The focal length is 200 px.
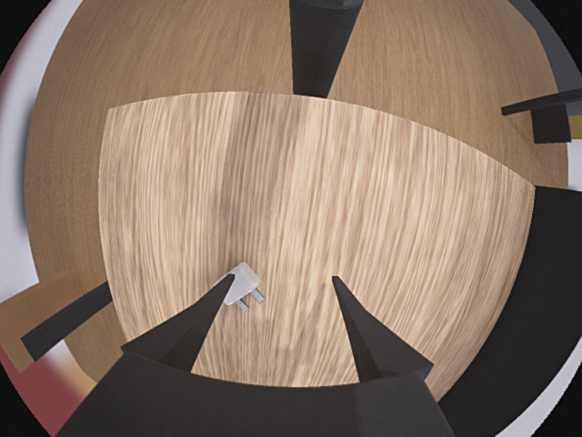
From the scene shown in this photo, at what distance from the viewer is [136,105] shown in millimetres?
165

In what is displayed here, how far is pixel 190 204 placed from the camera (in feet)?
0.606

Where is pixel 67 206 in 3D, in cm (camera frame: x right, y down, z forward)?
(-224.1, -12.3, 111.5)

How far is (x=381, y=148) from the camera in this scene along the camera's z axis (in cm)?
17.1

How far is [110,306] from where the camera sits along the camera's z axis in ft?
4.194

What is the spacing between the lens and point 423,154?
0.556 ft

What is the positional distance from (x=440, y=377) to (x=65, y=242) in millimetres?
2928

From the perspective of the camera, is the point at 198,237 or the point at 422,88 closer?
the point at 198,237

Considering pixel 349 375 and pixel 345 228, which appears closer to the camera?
pixel 345 228

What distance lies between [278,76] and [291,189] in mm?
1088

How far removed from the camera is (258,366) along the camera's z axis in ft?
0.727

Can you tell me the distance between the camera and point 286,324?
0.206 meters

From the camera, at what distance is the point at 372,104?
95.2cm

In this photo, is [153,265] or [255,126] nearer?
[255,126]

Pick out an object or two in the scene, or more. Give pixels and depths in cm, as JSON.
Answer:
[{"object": "plug", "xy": [242, 286], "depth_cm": 17.8}]

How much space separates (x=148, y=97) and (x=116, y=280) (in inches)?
54.42

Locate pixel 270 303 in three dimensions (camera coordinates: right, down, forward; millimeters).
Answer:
(-22, 91, 201)

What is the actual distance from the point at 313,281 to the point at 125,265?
0.807 feet
